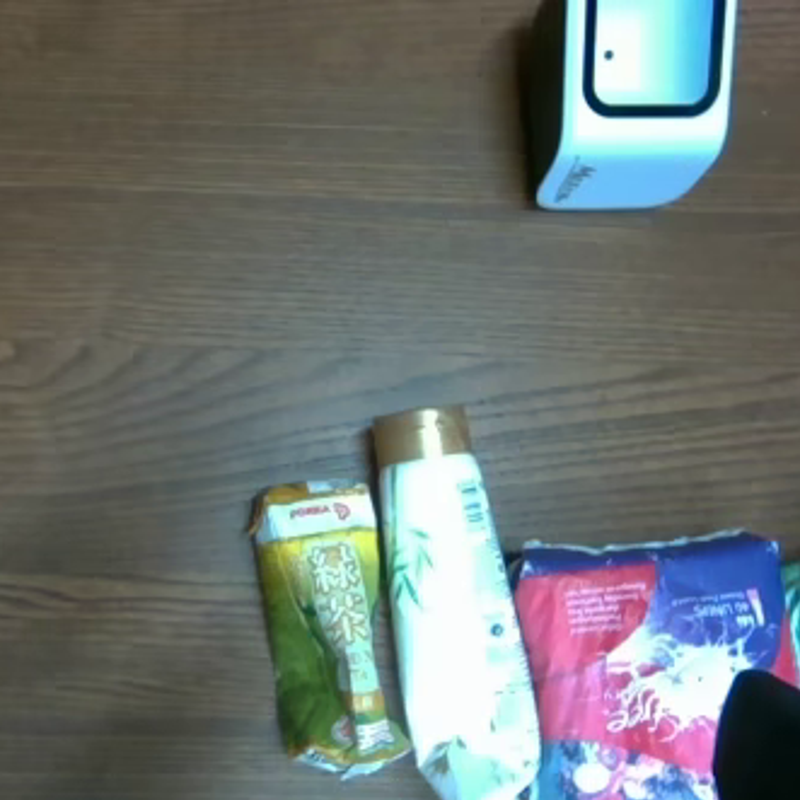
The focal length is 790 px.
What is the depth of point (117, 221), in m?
0.43
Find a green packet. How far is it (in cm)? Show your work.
Pixel: (317, 528)
Endpoints: (306, 484), (350, 776)
Size in the image = sqrt((350 - 306)^2 + (776 - 484)^2) = 295 px
Real size ≈ 13.5 cm
Distance from the camera = focal length * real size / size in the image = 790 * 13.5 / 295 = 36.2 cm
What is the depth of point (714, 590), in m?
0.37
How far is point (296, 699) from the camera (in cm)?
37.4
